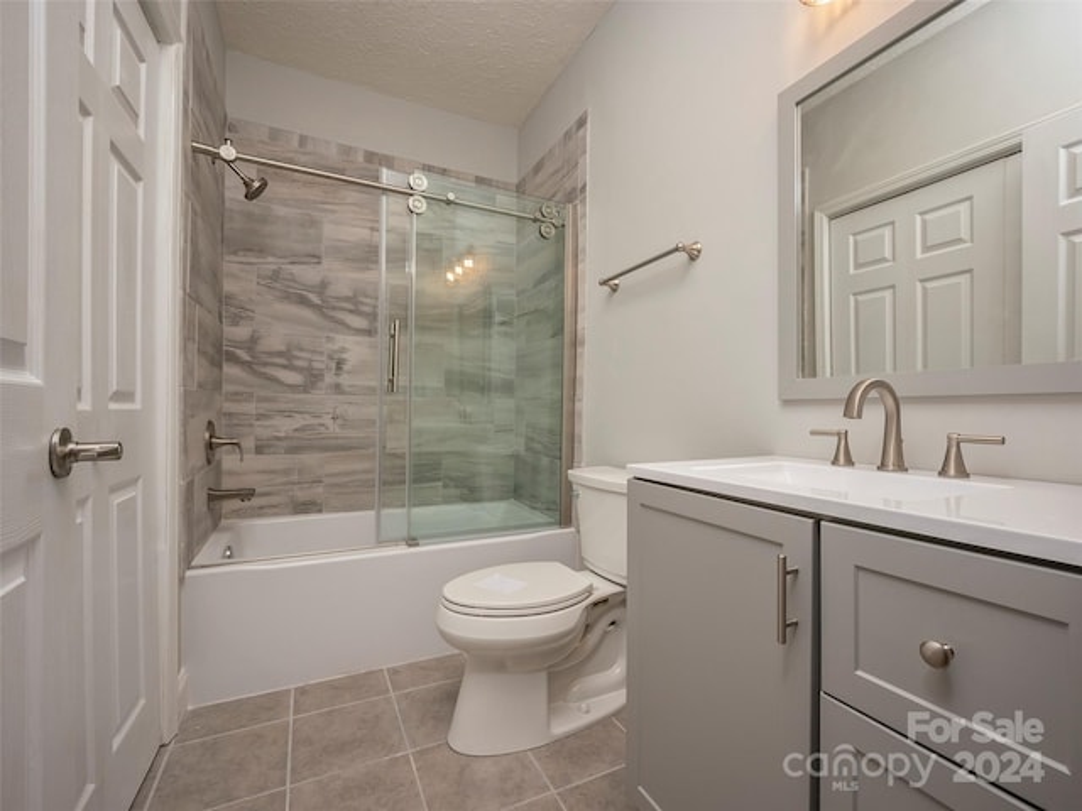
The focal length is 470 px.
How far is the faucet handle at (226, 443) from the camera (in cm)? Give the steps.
Opposite edges: (209, 419), (209, 463)
True span ~ 17.9 cm
Span in pixels = 463 - 419 = 44 px
Depth = focal length * true span / span in pixels = 470 * 17.9 / 44 = 191.2 cm
